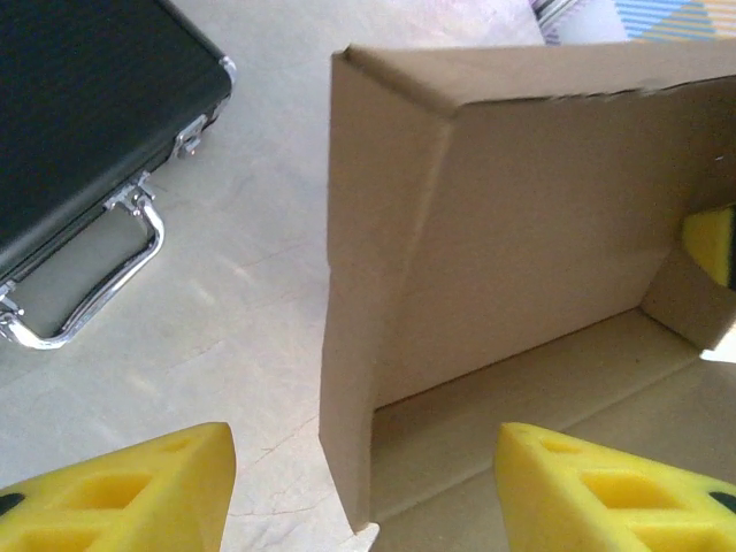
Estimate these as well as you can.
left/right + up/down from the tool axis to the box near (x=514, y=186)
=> Right 2.0 inches, up 1.3 inches.
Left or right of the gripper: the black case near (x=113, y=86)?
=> Left.
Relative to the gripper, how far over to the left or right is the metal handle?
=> Left 5.4 inches.
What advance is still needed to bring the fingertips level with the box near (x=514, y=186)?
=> 3.3 inches.
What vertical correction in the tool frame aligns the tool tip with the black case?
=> Up 2.3 inches.
